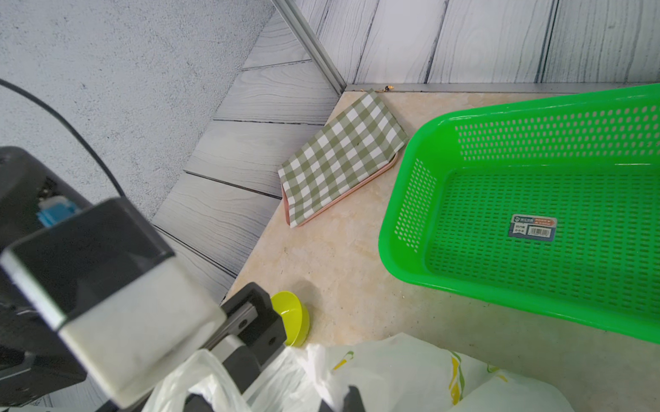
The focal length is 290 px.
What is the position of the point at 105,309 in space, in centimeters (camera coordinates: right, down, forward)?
(-5.8, 2.5, 7.5)

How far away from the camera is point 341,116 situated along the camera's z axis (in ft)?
2.404

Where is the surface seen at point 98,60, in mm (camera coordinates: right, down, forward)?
(-398, -232, 534)

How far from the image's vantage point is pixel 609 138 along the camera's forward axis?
34.6 cm

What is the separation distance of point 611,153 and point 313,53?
25.61 inches

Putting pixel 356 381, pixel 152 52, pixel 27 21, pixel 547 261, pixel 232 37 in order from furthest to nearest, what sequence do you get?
1. pixel 232 37
2. pixel 152 52
3. pixel 27 21
4. pixel 547 261
5. pixel 356 381

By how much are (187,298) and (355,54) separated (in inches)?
29.56

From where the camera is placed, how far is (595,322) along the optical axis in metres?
0.246

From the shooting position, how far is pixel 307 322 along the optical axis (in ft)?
1.746

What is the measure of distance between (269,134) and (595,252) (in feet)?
2.228

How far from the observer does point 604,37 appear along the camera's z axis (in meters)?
0.401

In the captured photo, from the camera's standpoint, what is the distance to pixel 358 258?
0.543 meters

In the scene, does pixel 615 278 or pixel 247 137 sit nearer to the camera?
pixel 615 278

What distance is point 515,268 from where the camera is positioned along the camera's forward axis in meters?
0.379

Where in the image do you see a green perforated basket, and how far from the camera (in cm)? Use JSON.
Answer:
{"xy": [426, 188], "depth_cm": 48.0}

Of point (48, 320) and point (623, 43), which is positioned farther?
point (623, 43)

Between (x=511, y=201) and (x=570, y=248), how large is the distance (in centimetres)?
9.5

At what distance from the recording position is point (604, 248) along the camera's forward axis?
33.1cm
